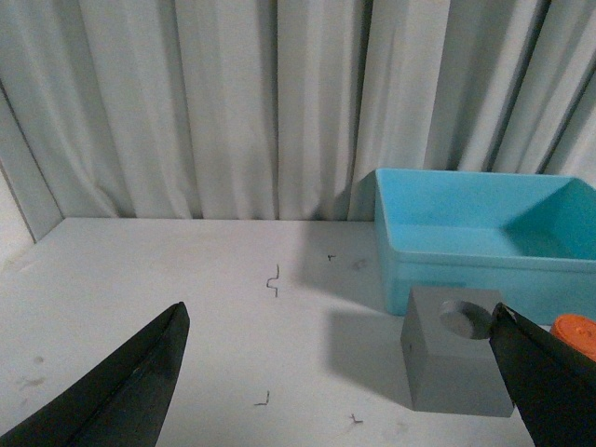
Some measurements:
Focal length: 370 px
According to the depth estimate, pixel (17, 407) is 36 centimeters from the camera.
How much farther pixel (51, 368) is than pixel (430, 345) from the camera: 8 centimeters.
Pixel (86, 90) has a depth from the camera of 55 centimeters.
